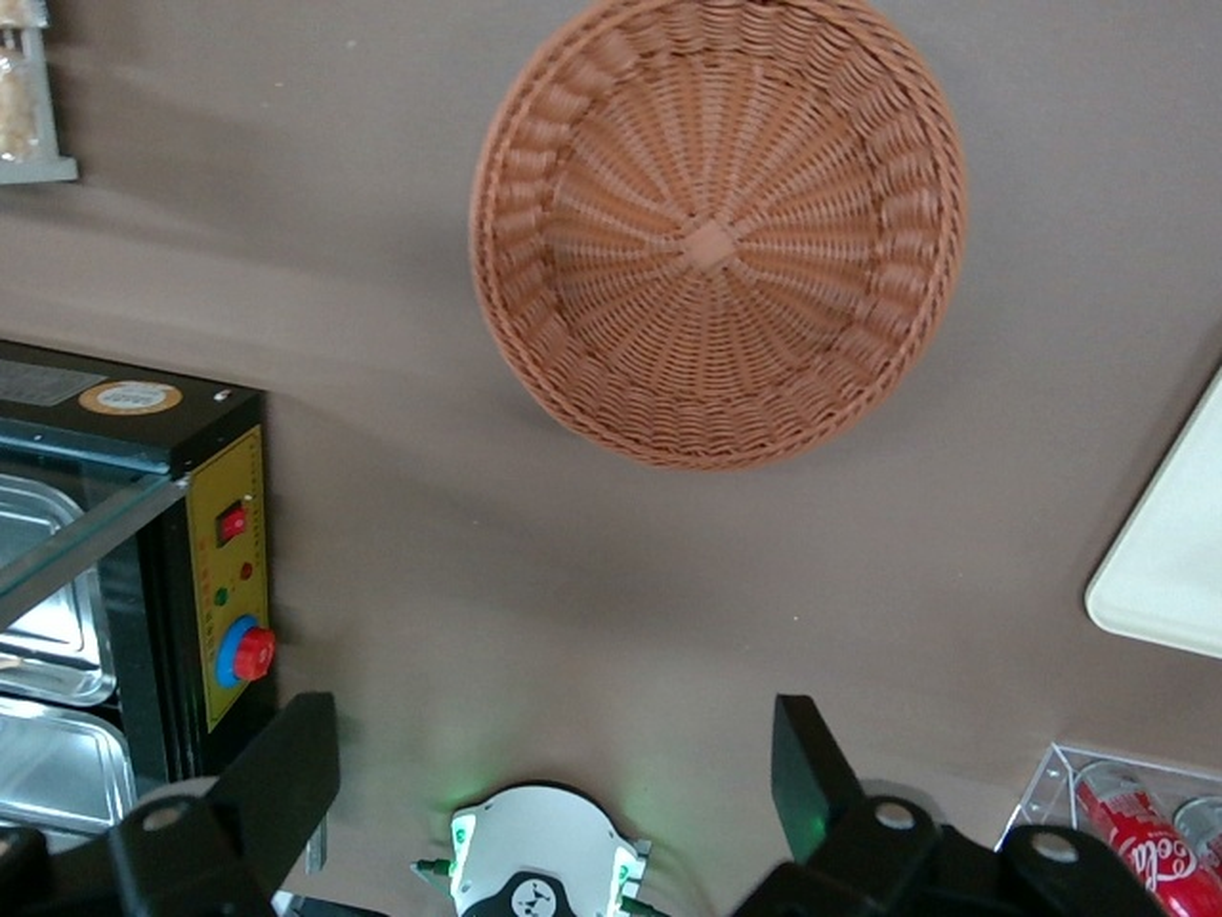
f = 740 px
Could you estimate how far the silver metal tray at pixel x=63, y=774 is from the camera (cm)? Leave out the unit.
59.6
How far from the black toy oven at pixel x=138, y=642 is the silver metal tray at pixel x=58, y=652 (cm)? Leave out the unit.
10.0
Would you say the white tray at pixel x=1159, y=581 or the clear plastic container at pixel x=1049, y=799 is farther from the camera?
clear plastic container
